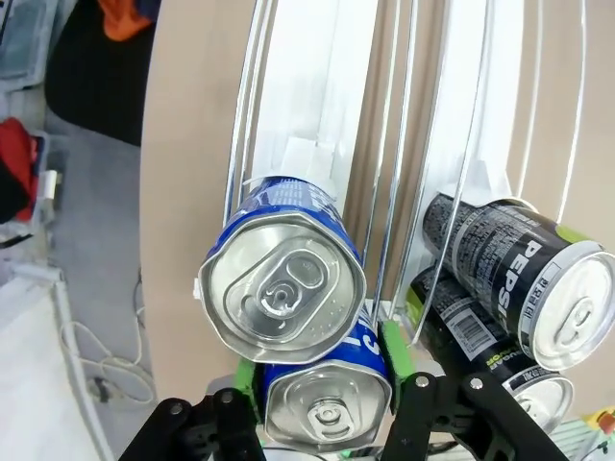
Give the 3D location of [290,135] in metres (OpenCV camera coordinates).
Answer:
(-0.016, -0.074, 0.219)

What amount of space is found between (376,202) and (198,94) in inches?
5.69

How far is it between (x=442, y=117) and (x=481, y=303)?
13.4cm

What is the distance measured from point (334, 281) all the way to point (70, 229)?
144.1 centimetres

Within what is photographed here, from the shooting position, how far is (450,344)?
6.89 inches

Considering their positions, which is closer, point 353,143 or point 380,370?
point 380,370

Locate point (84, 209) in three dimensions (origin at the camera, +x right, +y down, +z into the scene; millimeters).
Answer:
(-889, -151, 1134)

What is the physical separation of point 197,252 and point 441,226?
6.79 inches

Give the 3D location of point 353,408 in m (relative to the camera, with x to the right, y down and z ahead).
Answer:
(0.014, 0.058, 0.117)

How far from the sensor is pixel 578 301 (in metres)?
0.108

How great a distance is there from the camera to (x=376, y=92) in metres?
0.215

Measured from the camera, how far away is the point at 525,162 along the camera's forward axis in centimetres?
23.5

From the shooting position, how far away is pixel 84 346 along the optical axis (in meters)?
1.325

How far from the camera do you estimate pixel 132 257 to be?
1204 millimetres

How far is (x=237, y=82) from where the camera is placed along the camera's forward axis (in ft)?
0.691

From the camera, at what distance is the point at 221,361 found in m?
0.281

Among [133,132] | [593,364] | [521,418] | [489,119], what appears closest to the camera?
[521,418]

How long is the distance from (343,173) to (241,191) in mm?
70

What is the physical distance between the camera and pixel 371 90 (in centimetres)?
21.5

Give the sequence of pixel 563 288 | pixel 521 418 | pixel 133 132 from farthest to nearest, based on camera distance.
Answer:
pixel 133 132
pixel 563 288
pixel 521 418

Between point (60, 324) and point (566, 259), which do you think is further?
point (60, 324)

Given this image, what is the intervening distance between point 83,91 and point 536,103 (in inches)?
34.24

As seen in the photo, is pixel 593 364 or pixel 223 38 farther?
pixel 593 364
